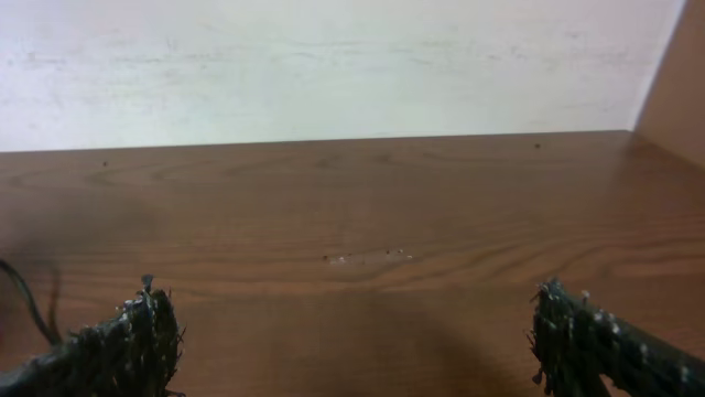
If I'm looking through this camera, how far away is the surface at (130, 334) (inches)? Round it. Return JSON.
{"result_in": 3}
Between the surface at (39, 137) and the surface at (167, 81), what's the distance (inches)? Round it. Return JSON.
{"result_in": 9}
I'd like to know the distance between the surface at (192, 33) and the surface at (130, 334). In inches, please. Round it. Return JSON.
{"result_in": 21}
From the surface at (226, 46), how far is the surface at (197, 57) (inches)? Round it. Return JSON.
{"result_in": 2}
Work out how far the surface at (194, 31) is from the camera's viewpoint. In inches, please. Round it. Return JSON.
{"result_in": 20}
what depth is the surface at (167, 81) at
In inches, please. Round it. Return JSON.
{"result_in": 21}
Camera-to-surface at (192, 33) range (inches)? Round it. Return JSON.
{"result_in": 20}
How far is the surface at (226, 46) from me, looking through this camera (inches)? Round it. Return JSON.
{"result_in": 20}
